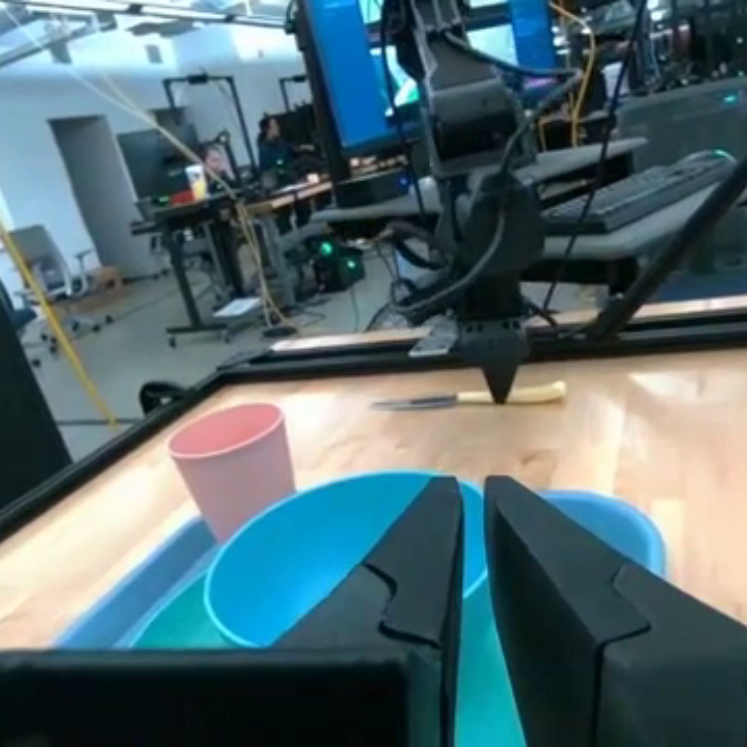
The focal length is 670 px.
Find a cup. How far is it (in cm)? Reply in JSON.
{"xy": [256, 480], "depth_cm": 44.1}
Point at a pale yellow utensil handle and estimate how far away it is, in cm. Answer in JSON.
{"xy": [528, 395], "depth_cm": 66.2}
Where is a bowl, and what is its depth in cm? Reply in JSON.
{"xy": [287, 559], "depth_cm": 37.7}
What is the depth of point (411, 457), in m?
0.61
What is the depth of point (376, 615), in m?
0.06
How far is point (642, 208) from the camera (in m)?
1.03
